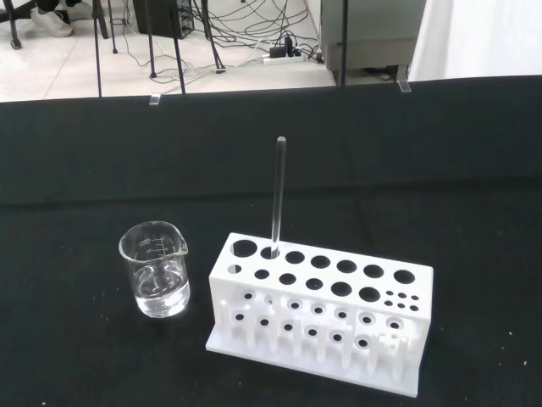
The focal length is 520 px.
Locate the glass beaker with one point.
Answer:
(157, 269)

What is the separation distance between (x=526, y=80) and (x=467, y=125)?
0.226m

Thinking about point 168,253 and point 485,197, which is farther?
point 485,197

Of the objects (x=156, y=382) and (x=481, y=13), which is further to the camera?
(x=481, y=13)

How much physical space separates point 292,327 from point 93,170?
0.448m

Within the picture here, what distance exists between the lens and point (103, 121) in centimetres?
96.7

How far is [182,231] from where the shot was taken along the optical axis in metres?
0.732

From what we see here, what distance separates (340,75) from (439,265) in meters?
1.885

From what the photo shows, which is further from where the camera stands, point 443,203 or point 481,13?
point 481,13

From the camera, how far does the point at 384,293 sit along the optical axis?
52.3 centimetres

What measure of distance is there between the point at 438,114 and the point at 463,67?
1.837 ft

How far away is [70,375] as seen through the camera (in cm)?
56.2

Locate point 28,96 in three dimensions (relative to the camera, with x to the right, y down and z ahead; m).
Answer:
(-1.216, -0.537, 2.591)

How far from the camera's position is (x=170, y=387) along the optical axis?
0.547 metres

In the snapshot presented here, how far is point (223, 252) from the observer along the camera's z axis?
0.575 meters

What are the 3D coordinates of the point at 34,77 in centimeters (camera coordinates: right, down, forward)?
(-125.6, -66.6, 274.3)

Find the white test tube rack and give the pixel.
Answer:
[318, 309]

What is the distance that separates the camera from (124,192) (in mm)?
802

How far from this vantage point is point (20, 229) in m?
0.743

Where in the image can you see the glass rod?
(276, 194)
